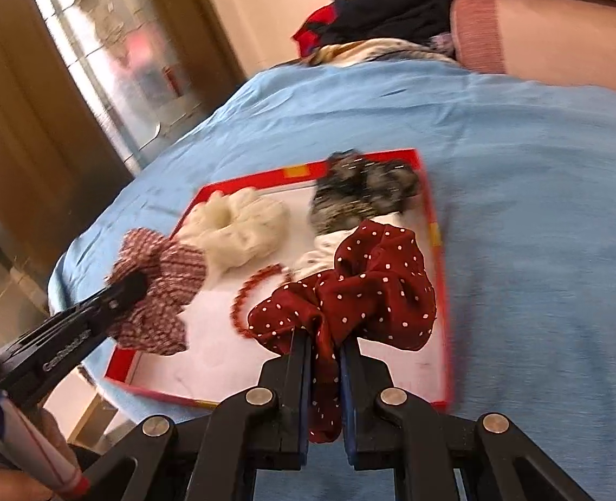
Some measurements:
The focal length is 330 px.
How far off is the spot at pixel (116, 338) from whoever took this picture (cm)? Roughly 20.0 centimeters.
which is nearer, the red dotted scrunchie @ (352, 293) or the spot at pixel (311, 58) The red dotted scrunchie @ (352, 293).
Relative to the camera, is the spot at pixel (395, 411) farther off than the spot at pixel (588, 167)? Nope.
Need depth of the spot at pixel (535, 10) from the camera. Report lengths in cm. Roughly 38.9 centimeters.
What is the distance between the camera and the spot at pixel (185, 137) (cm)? Roughly 69.1 centimeters.
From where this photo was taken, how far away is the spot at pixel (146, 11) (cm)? Roughly 81.5 centimeters.
